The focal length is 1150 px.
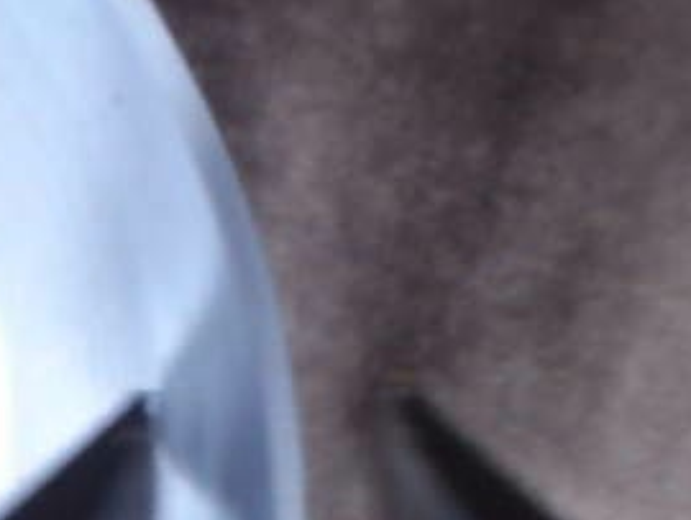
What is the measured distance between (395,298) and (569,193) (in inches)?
0.87

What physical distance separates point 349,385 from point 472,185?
0.027m

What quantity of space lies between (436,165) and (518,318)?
0.019 meters

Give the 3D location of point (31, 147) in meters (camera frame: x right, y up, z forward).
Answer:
(-0.035, 0.012, 0.125)

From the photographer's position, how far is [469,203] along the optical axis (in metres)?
0.125

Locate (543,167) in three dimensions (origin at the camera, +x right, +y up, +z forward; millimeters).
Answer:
(21, 10, 122)

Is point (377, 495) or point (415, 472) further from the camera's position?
point (377, 495)

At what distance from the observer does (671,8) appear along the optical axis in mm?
115

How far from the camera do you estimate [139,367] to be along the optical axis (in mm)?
128

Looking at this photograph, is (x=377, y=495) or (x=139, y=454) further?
(x=377, y=495)

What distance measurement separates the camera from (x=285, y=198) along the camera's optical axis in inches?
5.05

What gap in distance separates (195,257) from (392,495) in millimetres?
33

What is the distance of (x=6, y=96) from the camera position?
0.406ft

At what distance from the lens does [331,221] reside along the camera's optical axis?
12.8 cm

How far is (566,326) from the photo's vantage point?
0.127 metres

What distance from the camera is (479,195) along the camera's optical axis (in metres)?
0.124

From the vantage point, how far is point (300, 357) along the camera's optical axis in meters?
0.133

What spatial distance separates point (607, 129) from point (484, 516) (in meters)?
0.043

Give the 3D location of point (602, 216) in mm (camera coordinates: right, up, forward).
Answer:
(27, 5, 122)
